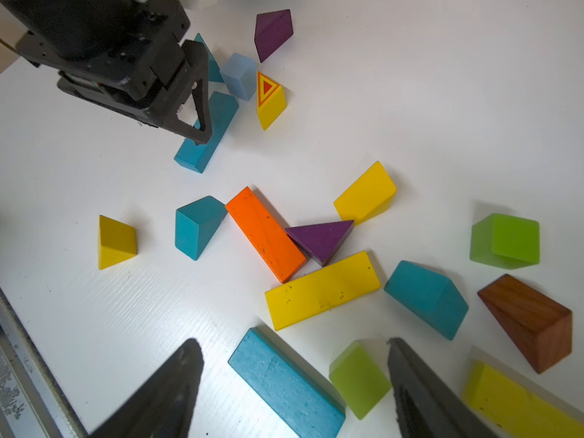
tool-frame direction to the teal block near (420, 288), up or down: down
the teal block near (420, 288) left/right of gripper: right
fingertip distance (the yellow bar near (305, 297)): 10.6 centimeters
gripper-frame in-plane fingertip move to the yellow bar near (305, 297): 1.2 centimeters right and 5.8 centimeters down
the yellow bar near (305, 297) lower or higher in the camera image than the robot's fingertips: higher
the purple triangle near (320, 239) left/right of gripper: right
